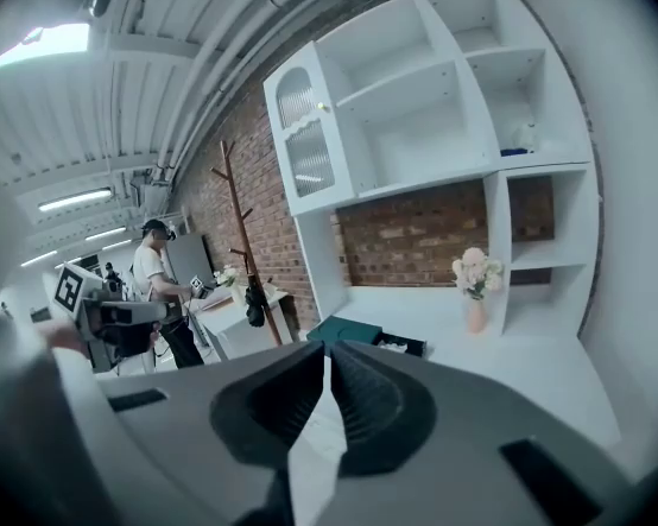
Looking at point (x=195, y=238) and the box @ (x=342, y=331), what sits nearer the lens is the box @ (x=342, y=331).
Judging by eye, point (x=402, y=245) is 818 millimeters from the camera.
Depth comparison of point (x=272, y=188) and point (x=312, y=184): the farther is point (x=272, y=188).
The depth of point (x=209, y=119) is 1327 millimeters.
Measured from the camera, the farther of point (x=242, y=159) and point (x=302, y=127) is point (x=242, y=159).
